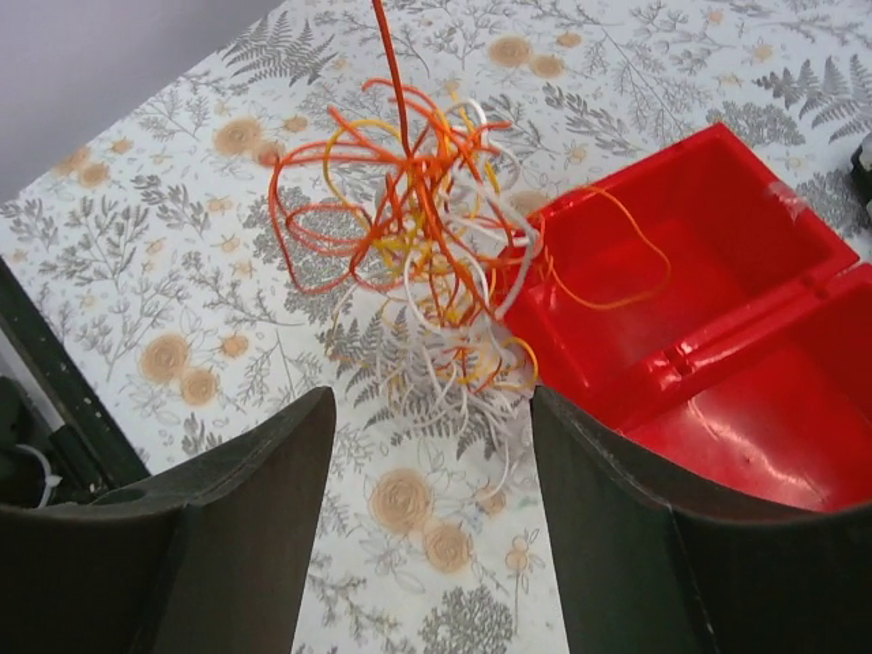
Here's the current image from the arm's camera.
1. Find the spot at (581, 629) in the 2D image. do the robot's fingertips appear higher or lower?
higher
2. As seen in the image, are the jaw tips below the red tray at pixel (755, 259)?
yes
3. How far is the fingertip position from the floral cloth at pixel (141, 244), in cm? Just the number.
41
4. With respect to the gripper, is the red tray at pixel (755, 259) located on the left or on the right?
right
